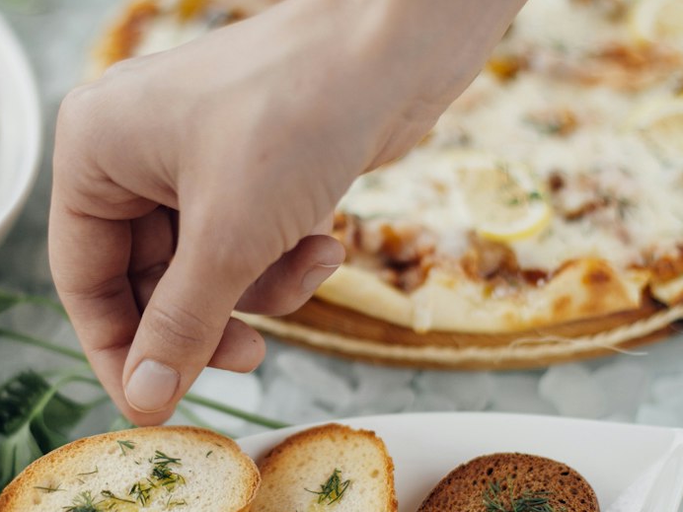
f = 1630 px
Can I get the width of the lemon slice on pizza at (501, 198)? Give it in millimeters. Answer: 38
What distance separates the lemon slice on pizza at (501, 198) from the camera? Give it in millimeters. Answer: 549
